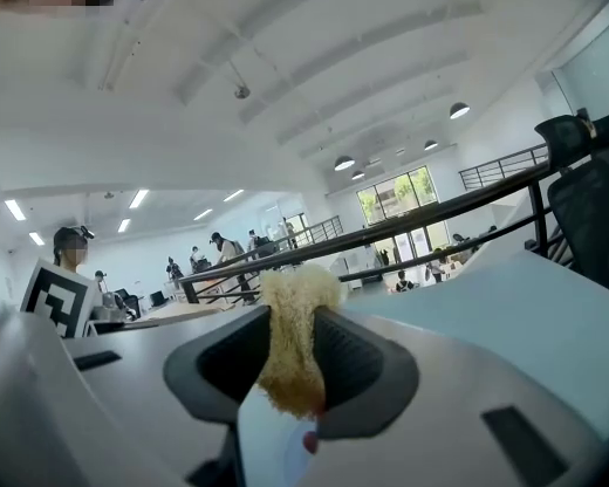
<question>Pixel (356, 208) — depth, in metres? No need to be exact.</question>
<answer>6.5m</answer>
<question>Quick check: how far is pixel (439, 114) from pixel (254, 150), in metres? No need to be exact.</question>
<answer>5.9m</answer>
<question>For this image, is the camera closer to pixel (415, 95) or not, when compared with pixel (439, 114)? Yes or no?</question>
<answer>Yes</answer>
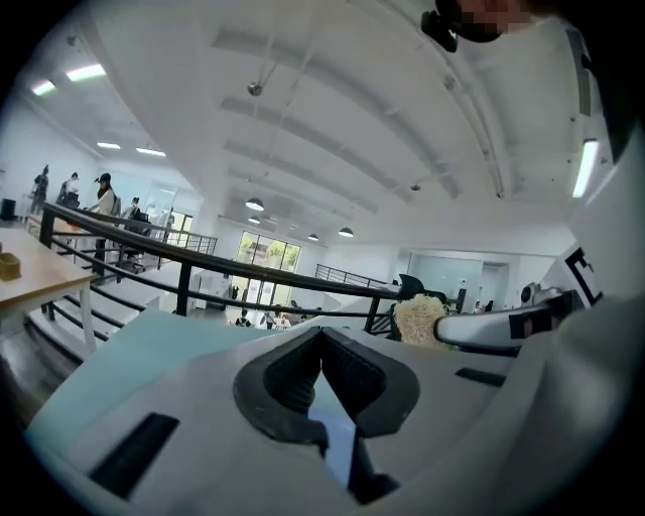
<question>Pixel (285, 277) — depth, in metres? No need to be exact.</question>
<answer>0.9m</answer>
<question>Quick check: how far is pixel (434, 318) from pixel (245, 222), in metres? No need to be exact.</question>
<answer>7.1m</answer>
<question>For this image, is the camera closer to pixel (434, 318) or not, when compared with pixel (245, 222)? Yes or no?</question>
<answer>Yes</answer>
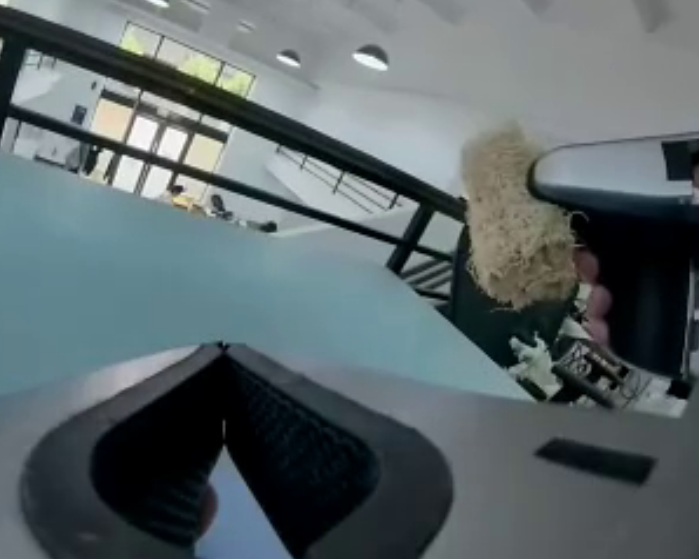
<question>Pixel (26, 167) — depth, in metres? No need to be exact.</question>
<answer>0.4m</answer>
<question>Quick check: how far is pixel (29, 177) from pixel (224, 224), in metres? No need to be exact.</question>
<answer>0.4m</answer>
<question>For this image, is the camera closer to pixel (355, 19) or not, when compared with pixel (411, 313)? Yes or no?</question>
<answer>No</answer>
